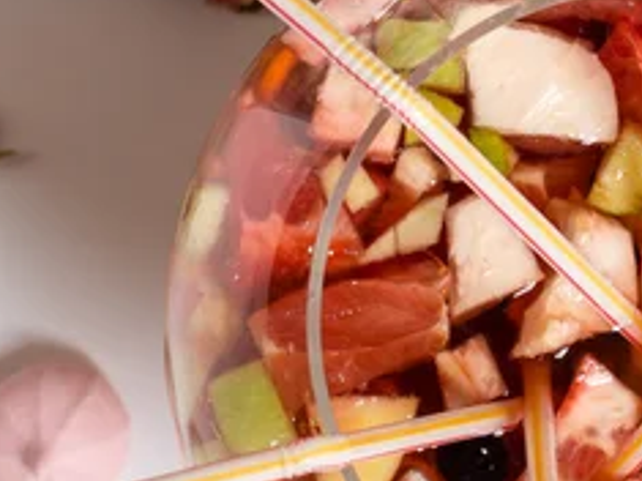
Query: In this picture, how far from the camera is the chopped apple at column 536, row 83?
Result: 610 millimeters
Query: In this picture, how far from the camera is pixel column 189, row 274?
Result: 646 millimeters
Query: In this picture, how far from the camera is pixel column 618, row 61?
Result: 612 millimeters
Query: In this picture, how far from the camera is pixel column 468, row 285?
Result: 605 millimeters
